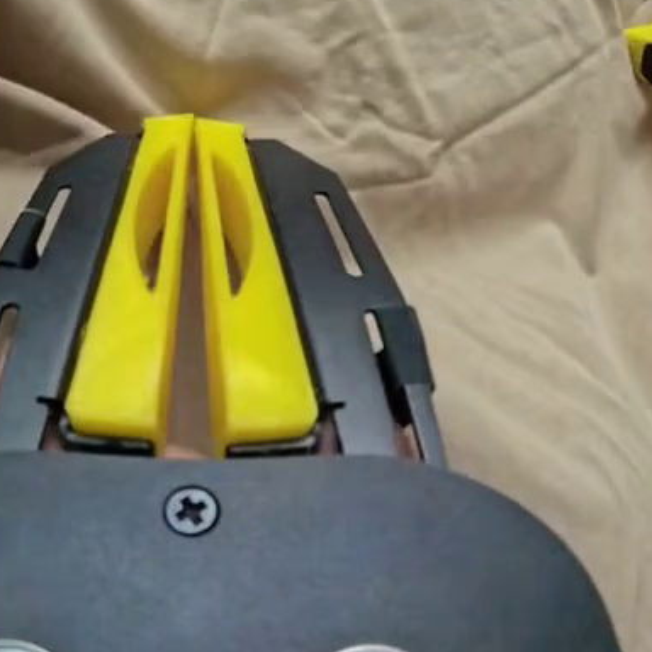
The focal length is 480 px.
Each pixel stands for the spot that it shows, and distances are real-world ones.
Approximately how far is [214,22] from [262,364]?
12.4 cm

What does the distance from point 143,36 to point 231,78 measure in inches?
1.34

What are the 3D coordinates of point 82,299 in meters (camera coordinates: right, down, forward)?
(-0.040, -0.003, 0.073)

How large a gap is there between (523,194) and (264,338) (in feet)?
0.529

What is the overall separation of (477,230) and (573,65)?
10.7 cm

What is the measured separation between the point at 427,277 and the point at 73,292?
137mm

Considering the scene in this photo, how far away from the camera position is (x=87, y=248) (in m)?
0.078

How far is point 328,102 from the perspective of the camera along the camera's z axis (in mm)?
157

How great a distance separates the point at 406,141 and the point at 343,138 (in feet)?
0.086

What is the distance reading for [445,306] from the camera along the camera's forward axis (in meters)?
0.186

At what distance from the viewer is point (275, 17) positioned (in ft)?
0.472

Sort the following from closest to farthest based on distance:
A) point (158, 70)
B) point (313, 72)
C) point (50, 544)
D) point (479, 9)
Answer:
point (50, 544)
point (158, 70)
point (313, 72)
point (479, 9)

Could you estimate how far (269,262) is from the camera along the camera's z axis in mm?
88

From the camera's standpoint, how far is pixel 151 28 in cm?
12.4

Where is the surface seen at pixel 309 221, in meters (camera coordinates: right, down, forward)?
(-0.003, -0.021, 0.094)

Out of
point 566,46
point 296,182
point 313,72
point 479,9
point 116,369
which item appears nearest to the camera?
point 116,369

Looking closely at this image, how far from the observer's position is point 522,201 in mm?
197

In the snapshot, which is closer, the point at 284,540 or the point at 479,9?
the point at 284,540

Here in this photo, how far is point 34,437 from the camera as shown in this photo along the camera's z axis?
61 mm

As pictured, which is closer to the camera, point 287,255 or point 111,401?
point 111,401

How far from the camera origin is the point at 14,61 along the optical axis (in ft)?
0.349

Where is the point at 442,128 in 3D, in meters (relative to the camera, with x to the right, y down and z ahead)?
(0.048, -0.073, 0.175)

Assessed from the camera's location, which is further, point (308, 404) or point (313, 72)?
point (313, 72)
